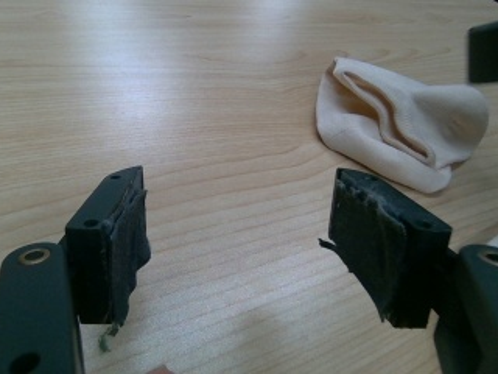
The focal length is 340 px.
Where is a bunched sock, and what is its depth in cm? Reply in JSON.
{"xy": [396, 123], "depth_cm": 19.9}
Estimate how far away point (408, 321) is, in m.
0.073
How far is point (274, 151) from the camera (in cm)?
17.8
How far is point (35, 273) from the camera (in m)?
0.062
